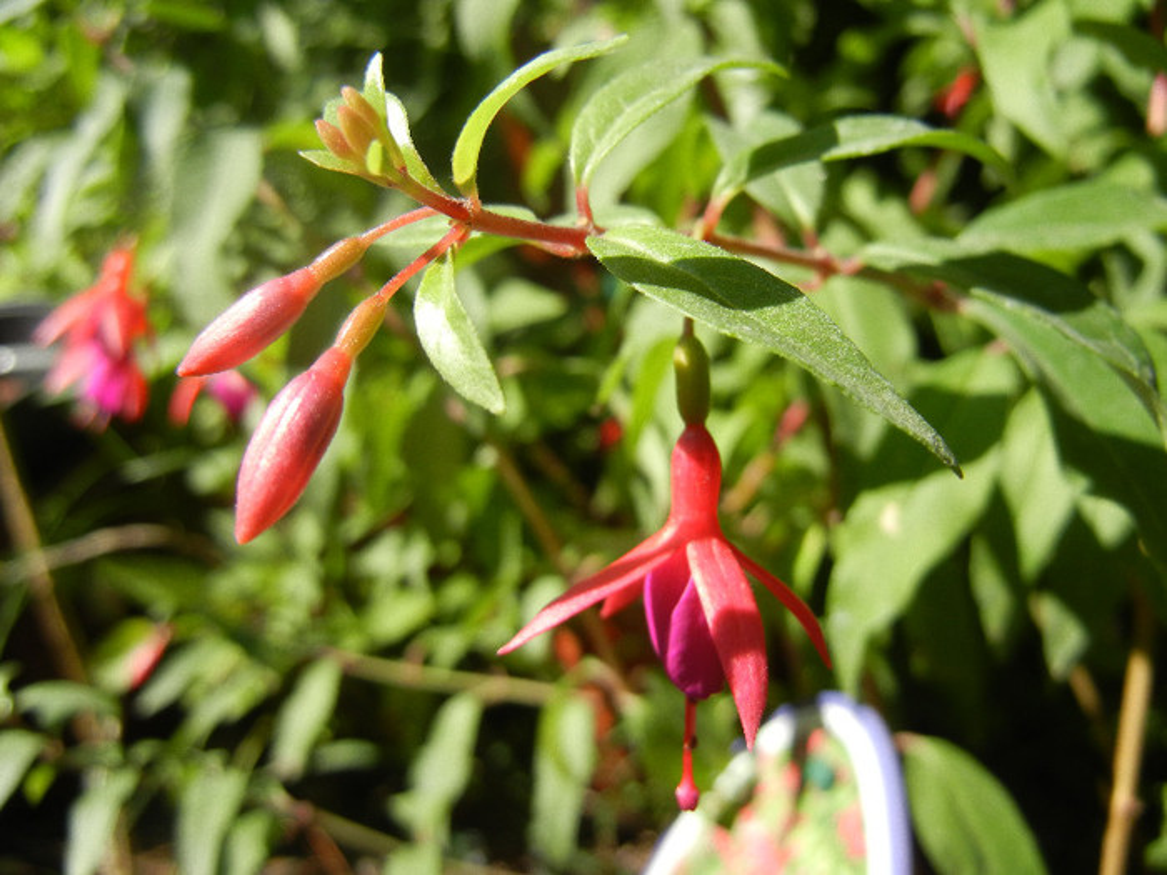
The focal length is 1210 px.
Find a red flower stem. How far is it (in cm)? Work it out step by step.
Location: (499, 222)
Endpoints: (392, 185), (586, 249)
Size in the image = √((586 − 392)² + (249 − 185)²) = 204 px
True size ≈ 2.5 cm
Depth = focal length × true size / size in the image = 1210 × 2.5 / 204 = 14.8 cm
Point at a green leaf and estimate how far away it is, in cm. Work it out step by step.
Location: (756, 314)
Endpoints: (609, 230), (956, 460)
Size in the image = √((956 − 609)² + (460 − 230)²) = 416 px
True size ≈ 4.6 cm
Depth = focal length × true size / size in the image = 1210 × 4.6 / 416 = 13.4 cm
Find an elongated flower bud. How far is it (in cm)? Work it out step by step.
Location: (290, 444)
Endpoints: (239, 542), (340, 350)
Size in the image = √((340 − 239)² + (542 − 350)²) = 217 px
True size ≈ 2.5 cm
Depth = focal length × true size / size in the image = 1210 × 2.5 / 217 = 13.9 cm
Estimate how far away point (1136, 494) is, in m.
0.175
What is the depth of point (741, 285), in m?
0.137
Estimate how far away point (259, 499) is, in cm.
13.7
